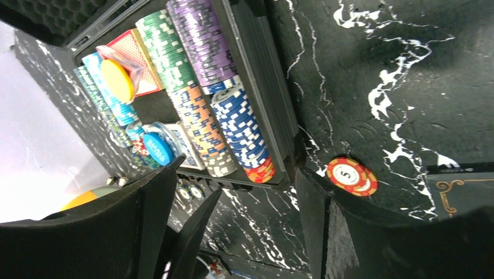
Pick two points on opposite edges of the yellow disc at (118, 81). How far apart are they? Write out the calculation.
True size ≈ 4.9 cm
Opposite edges: (107, 59), (128, 101)
Size in pixels = √((128 - 107)² + (101 - 59)²) = 47 px
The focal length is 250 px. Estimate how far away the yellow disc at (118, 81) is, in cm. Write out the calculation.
Distance from the camera = focal length × true size / size in pixels = 250 × 4.9 / 47 = 26.1 cm
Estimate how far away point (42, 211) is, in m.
0.735
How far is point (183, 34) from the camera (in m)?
0.194
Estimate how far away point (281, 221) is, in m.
0.383
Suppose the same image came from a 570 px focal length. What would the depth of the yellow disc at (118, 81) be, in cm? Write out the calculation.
Distance from the camera = focal length × true size / size in pixels = 570 × 4.9 / 47 = 59.4 cm
